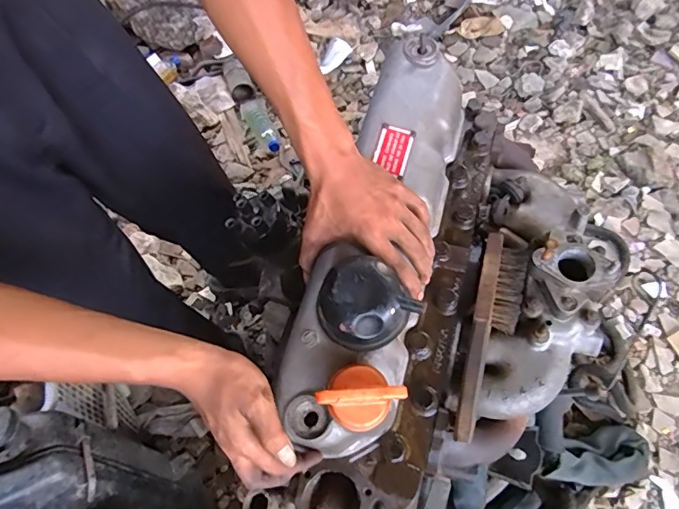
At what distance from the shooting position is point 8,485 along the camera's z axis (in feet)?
1.92

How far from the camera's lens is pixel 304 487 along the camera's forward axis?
1.495 ft

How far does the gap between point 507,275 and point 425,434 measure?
0.624ft

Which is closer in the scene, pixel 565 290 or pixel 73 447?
pixel 565 290

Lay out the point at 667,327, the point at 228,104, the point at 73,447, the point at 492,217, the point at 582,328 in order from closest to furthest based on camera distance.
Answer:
the point at 582,328
the point at 492,217
the point at 73,447
the point at 667,327
the point at 228,104

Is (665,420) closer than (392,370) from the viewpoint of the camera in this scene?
No

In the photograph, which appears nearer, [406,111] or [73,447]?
[406,111]

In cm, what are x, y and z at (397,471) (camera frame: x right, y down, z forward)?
(5.7, 20.9, 44.9)

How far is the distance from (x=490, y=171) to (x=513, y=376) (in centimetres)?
26.1

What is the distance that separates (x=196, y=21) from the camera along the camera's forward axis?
1418 millimetres

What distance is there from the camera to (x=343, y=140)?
441 mm

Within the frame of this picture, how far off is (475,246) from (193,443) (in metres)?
0.74

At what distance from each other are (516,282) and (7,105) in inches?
19.83

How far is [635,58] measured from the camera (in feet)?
4.13

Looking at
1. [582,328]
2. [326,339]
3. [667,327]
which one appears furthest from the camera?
[667,327]

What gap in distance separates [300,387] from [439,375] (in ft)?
0.52

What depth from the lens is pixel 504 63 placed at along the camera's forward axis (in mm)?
1372

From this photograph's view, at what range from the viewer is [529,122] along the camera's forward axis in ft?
4.14

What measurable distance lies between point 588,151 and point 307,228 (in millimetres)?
1042

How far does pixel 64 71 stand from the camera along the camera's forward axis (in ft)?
1.53

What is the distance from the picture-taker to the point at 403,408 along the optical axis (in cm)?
47.8

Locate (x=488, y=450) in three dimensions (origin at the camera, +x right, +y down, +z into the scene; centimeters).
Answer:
(16.1, 21.1, 49.5)

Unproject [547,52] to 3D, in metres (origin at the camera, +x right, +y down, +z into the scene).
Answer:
(0.615, -0.597, 1.339)
